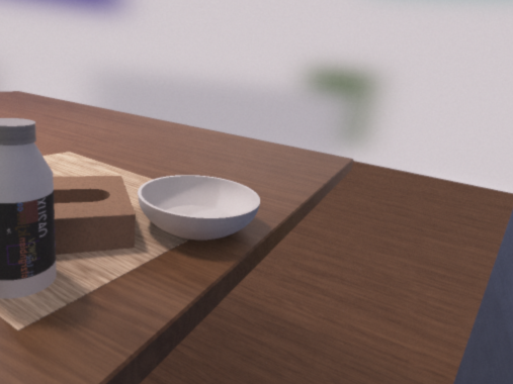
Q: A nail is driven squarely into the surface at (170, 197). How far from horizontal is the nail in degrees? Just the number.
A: 43
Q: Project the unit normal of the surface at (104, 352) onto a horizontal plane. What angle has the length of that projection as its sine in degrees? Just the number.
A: 0
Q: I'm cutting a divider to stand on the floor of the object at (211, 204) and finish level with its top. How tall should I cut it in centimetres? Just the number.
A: 3.2
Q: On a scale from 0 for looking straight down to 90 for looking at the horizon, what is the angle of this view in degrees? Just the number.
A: 71
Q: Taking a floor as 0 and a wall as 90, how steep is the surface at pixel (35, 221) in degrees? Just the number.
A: 90
